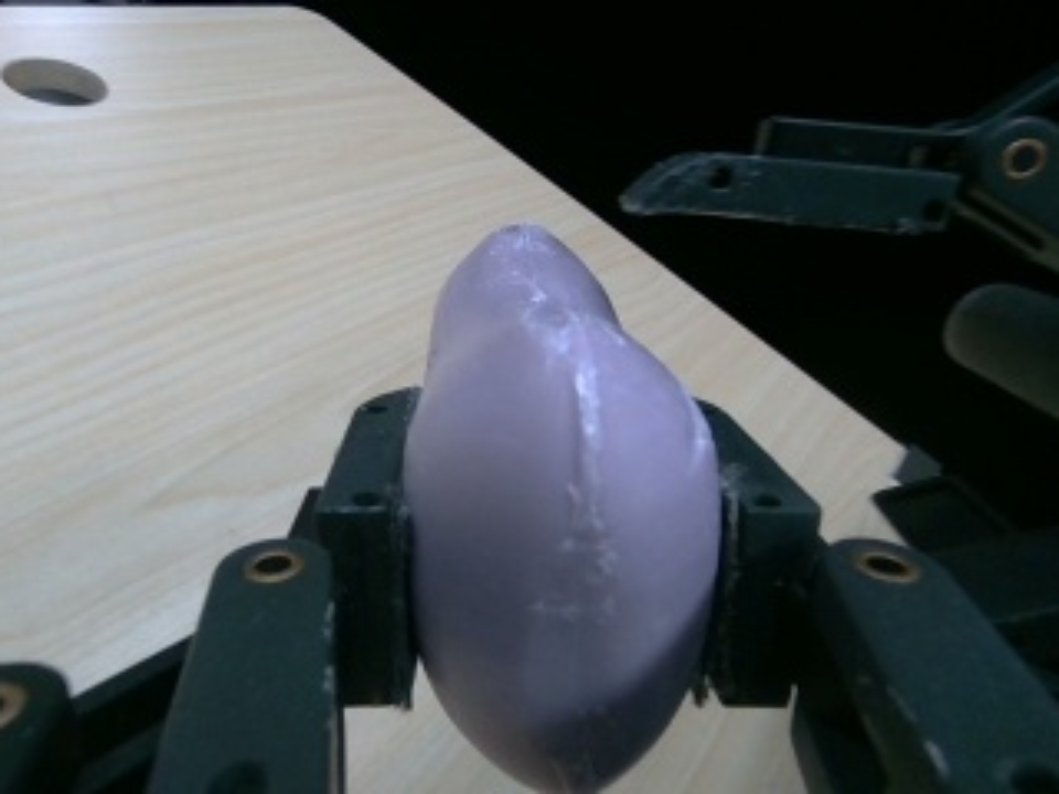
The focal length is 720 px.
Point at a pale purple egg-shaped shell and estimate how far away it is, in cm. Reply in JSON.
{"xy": [560, 478], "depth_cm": 6.4}
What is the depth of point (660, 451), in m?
0.068
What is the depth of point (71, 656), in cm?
20.0
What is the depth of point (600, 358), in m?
0.071
